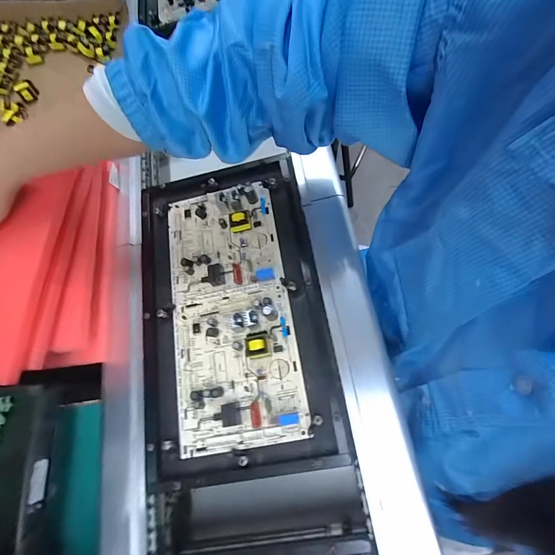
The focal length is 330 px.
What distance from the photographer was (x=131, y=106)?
25.5cm

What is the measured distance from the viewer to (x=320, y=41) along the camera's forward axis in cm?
20.3

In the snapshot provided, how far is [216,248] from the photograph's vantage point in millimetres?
389

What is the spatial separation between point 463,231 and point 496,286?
0.130ft

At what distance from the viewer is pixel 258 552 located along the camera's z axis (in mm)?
298

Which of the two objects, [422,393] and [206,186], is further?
[206,186]

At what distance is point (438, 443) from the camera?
0.284 meters

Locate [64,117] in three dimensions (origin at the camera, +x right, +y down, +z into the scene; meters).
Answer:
(-0.316, -0.237, 0.493)

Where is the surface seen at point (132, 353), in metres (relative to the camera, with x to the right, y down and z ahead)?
(-0.167, 0.087, 0.385)

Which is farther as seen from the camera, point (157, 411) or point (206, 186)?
point (206, 186)

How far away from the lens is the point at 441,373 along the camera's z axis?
27.0cm

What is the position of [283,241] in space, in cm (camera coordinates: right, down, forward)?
(0.7, -4.1, 37.9)

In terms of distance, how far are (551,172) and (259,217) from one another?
0.921 ft

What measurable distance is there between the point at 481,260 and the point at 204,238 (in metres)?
0.287

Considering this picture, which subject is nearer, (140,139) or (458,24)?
(458,24)

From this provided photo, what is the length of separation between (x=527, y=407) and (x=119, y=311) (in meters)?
0.388

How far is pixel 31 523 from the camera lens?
26.8 cm

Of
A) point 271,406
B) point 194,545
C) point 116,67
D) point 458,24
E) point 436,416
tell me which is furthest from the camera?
point 194,545

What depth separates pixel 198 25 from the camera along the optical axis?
256 millimetres

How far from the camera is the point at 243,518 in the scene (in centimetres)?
39.2

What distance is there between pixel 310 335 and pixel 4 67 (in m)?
0.587

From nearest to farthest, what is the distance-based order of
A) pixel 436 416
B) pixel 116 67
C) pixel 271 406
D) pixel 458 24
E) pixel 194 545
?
pixel 458 24 < pixel 116 67 < pixel 436 416 < pixel 271 406 < pixel 194 545

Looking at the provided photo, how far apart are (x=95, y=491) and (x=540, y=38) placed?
475mm
